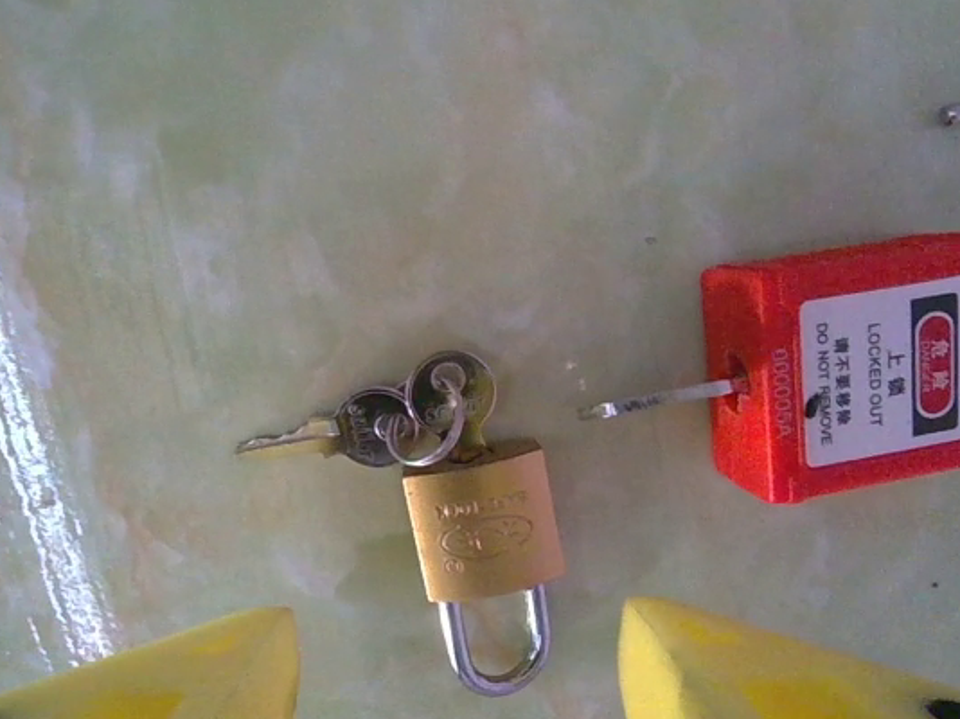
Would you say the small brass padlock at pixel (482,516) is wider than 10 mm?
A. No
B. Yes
B

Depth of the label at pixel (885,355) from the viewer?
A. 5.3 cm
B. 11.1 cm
B

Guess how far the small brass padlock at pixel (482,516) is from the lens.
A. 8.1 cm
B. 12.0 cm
B

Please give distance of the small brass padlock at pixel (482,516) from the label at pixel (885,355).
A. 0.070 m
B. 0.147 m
A

